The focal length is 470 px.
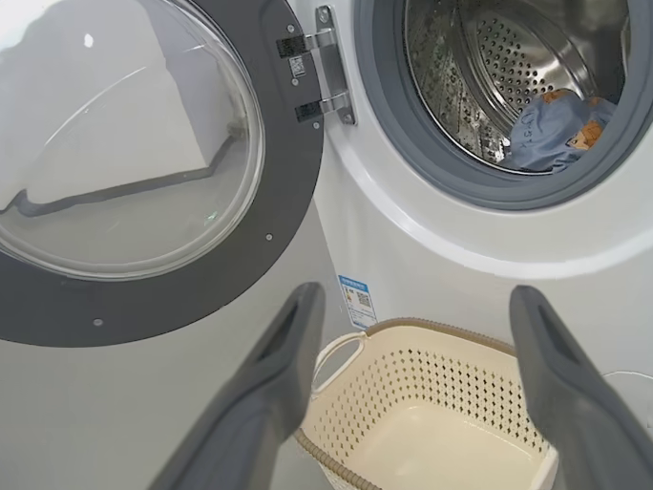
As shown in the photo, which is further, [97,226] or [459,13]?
[459,13]

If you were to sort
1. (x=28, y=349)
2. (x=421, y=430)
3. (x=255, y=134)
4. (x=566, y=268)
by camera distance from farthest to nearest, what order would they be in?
(x=28, y=349) > (x=421, y=430) > (x=255, y=134) > (x=566, y=268)

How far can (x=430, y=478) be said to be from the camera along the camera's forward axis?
556 millimetres

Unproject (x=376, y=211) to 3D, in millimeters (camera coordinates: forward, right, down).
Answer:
(603, 65, -44)

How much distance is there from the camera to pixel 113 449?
0.744m

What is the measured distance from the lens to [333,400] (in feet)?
1.879

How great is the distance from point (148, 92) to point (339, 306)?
0.541 m

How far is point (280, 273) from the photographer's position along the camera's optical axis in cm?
102.8

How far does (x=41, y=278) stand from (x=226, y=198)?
0.597 ft

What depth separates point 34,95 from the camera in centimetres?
39.3

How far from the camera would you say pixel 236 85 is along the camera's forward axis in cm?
48.1

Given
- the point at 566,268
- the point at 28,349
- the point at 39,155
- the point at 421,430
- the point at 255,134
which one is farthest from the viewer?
the point at 28,349

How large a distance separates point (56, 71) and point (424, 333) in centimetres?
46.5

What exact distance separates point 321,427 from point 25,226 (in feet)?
1.164

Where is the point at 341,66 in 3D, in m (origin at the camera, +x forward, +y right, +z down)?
(0.539, 0.017, -0.209)

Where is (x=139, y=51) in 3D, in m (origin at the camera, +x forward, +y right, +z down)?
(0.408, -0.155, -0.163)

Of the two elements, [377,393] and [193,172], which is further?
[377,393]

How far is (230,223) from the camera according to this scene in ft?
1.768

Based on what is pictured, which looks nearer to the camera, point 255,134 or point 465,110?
point 255,134

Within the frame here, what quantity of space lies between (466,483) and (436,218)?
1.021ft

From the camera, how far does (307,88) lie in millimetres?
531

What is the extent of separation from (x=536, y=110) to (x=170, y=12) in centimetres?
40.2

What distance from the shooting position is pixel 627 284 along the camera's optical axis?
40.2cm
